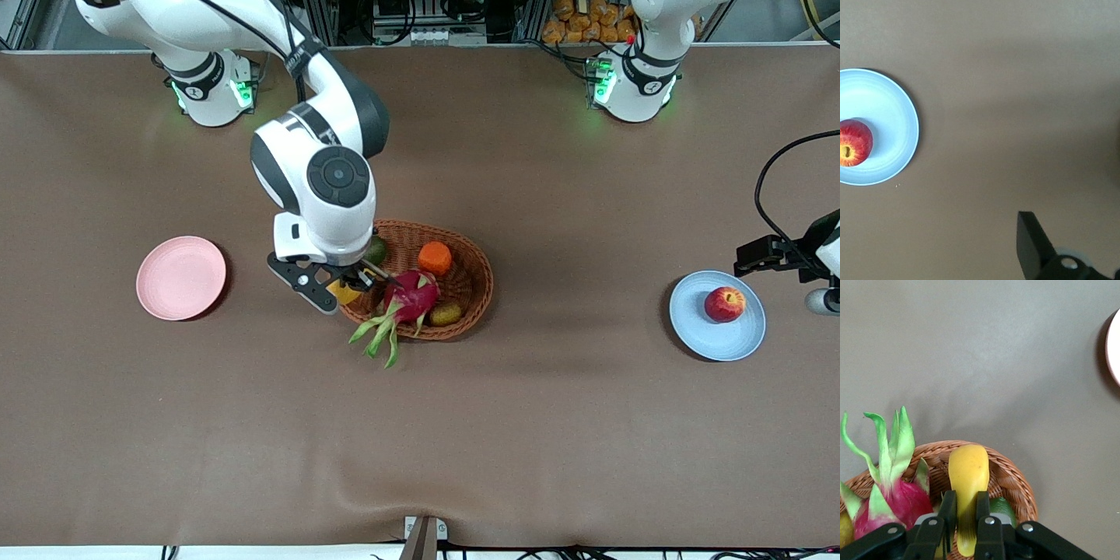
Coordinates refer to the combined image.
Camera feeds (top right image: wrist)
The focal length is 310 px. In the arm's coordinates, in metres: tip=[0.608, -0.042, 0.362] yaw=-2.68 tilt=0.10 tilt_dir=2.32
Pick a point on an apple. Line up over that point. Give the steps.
Apple: pixel (850, 143)
Where the gripper would land: (933, 109)
Gap right in the picture ~ -0.126 m
Gap up in the picture ~ -0.036 m
Picture right, in the arm's axes = (cos(yaw), sin(yaw)) = (cos(-2.68), sin(-2.68)) = (-0.895, -0.445)
Picture up, in the arm's axes = (-sin(yaw), cos(yaw)) = (0.445, -0.895)
Move = gap right * picture right + gap up * picture up = -0.126 * (-0.895, -0.445) + (-0.036) * (0.445, -0.895) = (0.097, 0.088) m
Target = tip + move = (0.608, -0.042) + (0.097, 0.088) = (0.705, 0.046) m
Distance to move = sqrt(0.097**2 + 0.088**2) = 0.131 m
Lined up to begin with (within 0.02 m)? 0.131 >= 0.02, so no
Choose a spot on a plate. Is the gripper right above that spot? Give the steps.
Plate: pixel (892, 117)
Where the gripper would land: (933, 109)
Gap right in the picture ~ -0.069 m
Gap up in the picture ~ -0.010 m
Picture right, in the arm's axes = (cos(yaw), sin(yaw)) = (cos(-2.68), sin(-2.68)) = (-0.895, -0.445)
Picture up, in the arm's axes = (-sin(yaw), cos(yaw)) = (0.445, -0.895)
Move = gap right * picture right + gap up * picture up = -0.069 * (-0.895, -0.445) + (-0.010) * (0.445, -0.895) = (0.057, 0.040) m
Target = tip + move = (0.608, -0.042) + (0.057, 0.040) = (0.665, -0.002) m
Distance to move = sqrt(0.057**2 + 0.040**2) = 0.070 m
Lined up (within 0.02 m)? 0.070 >= 0.02, so no
